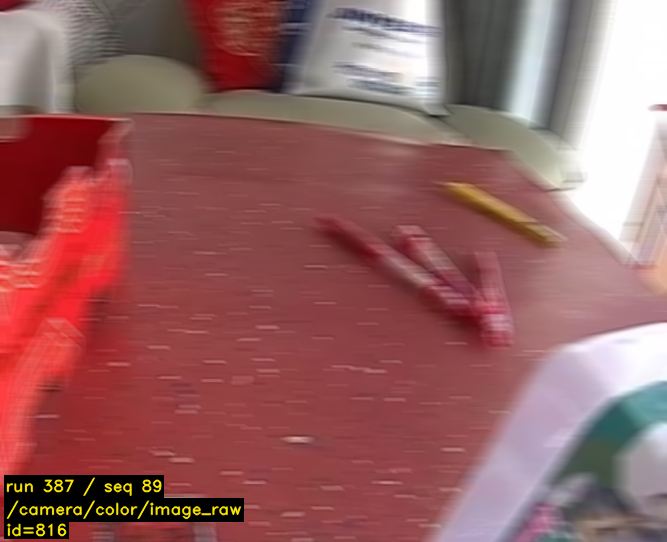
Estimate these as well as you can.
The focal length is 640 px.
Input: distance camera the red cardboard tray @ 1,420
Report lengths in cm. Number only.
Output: 18.4
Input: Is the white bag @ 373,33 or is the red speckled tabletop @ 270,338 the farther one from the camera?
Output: white bag
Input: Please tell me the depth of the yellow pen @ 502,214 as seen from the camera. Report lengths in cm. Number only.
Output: 58.2
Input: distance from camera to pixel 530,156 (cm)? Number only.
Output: 120.7
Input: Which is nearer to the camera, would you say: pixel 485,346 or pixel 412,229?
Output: pixel 485,346
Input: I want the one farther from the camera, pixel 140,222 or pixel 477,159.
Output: pixel 477,159
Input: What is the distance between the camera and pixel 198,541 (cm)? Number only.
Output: 11.8
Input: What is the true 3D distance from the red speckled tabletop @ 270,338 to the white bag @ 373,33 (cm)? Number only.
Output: 106.4
